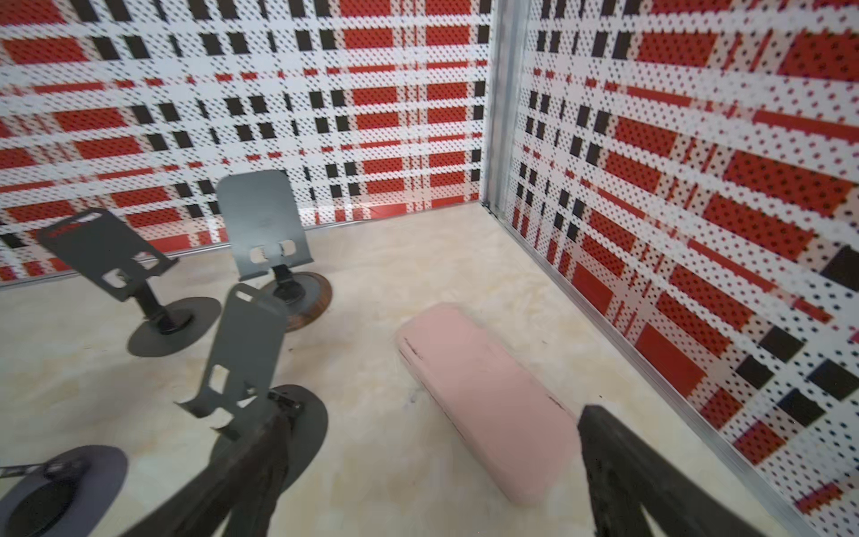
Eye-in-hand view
To hold on to the grey phone stand at column 255, row 196 with a single half-width crop, which side should I cut away, right or left?
1: left 2: right
2
Measured horizontally, which side edge of the photo is a longer distance from the grey phone stand at column 255, row 196: right or left?
1: right 2: left
1
